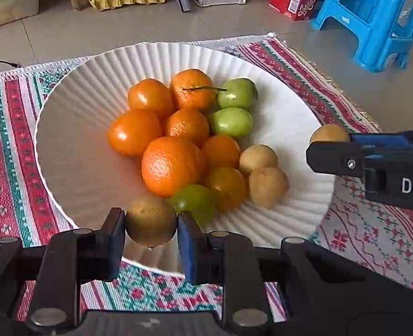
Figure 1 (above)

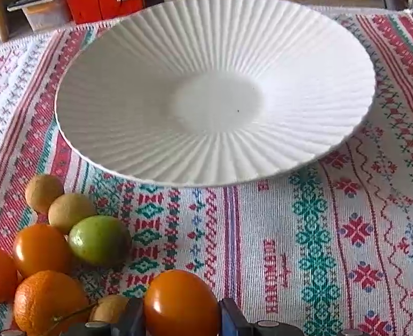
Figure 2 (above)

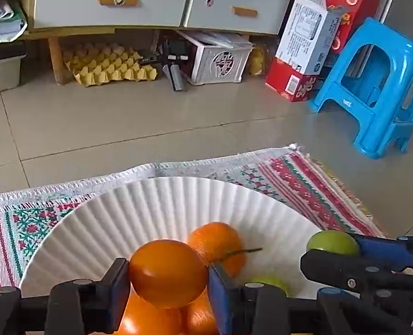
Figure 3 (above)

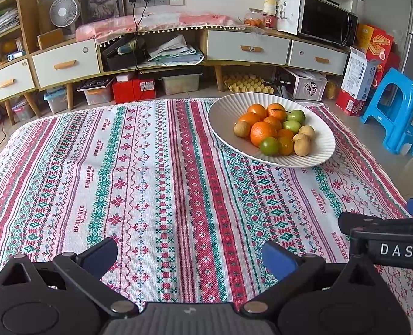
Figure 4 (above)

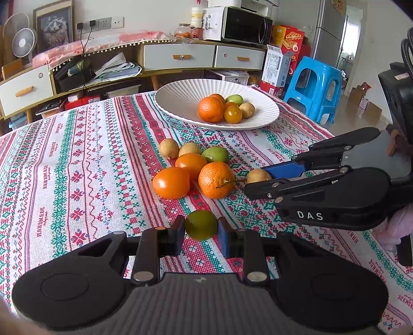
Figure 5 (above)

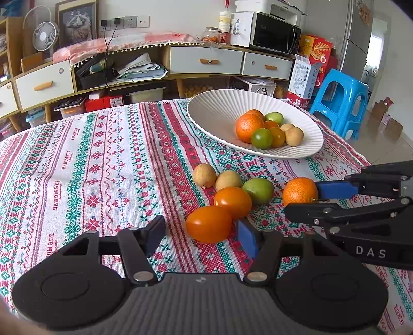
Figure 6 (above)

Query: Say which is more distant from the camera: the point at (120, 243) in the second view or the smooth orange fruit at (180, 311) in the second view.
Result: the point at (120, 243) in the second view
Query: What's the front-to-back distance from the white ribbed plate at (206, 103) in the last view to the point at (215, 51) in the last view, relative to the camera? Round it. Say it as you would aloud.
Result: sixty-seven centimetres
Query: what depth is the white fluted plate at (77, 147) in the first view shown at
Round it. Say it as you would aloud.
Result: twenty-two centimetres
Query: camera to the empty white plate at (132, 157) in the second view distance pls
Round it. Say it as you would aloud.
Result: twenty-one centimetres
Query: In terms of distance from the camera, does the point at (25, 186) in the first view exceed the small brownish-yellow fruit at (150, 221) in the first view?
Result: yes
